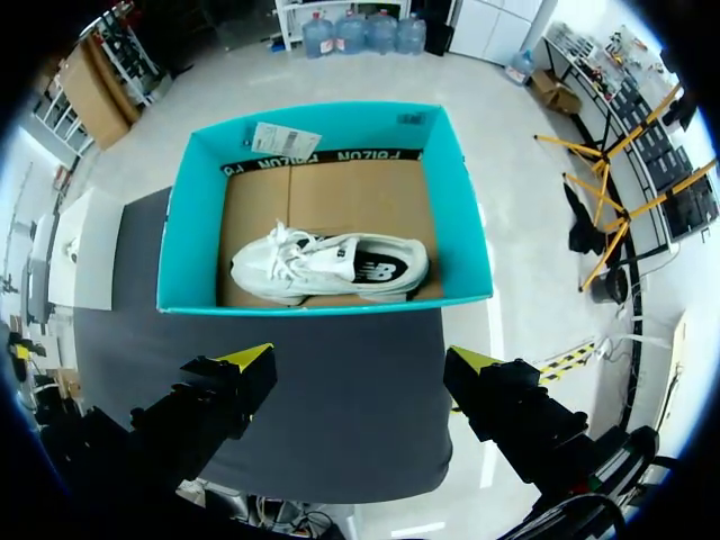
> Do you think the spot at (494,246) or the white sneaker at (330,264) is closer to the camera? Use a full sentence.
In the depth comparison of the spot at (494,246) and the white sneaker at (330,264), the closer one is the white sneaker at (330,264).
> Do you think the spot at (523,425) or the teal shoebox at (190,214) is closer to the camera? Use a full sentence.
In the depth comparison of the spot at (523,425) and the teal shoebox at (190,214), the closer one is the spot at (523,425).
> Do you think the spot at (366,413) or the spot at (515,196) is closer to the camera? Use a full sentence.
In the depth comparison of the spot at (366,413) and the spot at (515,196), the closer one is the spot at (366,413).
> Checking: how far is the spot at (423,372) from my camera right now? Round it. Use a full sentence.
From where the picture was taken, the spot at (423,372) is about 35 cm away.
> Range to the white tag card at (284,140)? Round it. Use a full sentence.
The camera depth at the white tag card at (284,140) is 35 cm.
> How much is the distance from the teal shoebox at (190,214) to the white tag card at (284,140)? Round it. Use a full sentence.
As the crow flies, the teal shoebox at (190,214) to the white tag card at (284,140) is 19 cm.
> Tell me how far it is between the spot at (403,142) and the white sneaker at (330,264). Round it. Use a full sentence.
The real-world distance between the spot at (403,142) and the white sneaker at (330,264) is approximately 26 cm.
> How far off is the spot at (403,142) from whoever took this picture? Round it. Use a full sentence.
The camera's distance to the spot at (403,142) comes out to 37 cm.
